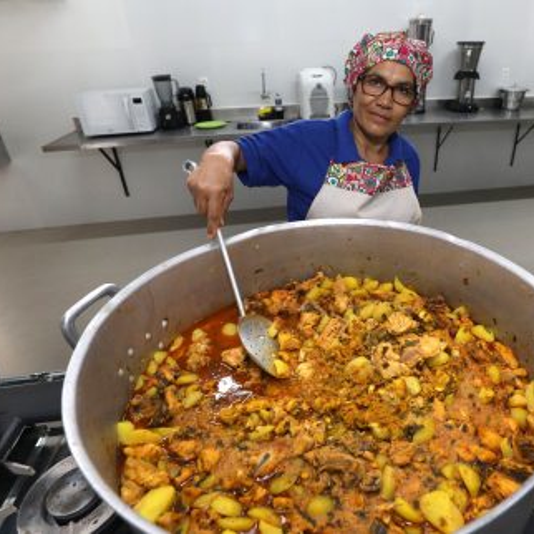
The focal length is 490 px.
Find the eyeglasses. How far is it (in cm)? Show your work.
Location: (395, 90)
Opposite edges: (360, 82), (415, 97)
Span in the image = sqrt((415 - 360)^2 + (97 - 82)^2) = 57 px
Physical span ≈ 13.2 cm
Depth = focal length * physical span / span in the image = 490 * 13.2 / 57 = 113.5 cm
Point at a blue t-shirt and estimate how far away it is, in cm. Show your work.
Location: (310, 158)
Opposite edges: (237, 174), (413, 148)
Span in the image = sqrt((413 - 237)^2 + (174 - 148)^2) = 178 px
Physical span ≈ 45.6 cm
Depth = focal length * physical span / span in the image = 490 * 45.6 / 178 = 125.5 cm
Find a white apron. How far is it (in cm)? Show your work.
Location: (367, 193)
Opposite edges: (319, 193), (415, 194)
Span in the image = sqrt((415 - 319)^2 + (194 - 193)^2) = 96 px
Physical span ≈ 25.0 cm
Depth = focal length * physical span / span in the image = 490 * 25.0 / 96 = 127.6 cm
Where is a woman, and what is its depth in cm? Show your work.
Location: (334, 146)
Opposite edges: (208, 218), (432, 73)
Span in the image = sqrt((432 - 208)^2 + (218 - 73)^2) = 267 px
Physical span ≈ 68.1 cm
Depth = focal length * physical span / span in the image = 490 * 68.1 / 267 = 125.0 cm
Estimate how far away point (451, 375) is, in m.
0.94
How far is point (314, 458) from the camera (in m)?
0.80
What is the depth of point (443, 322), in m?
1.05
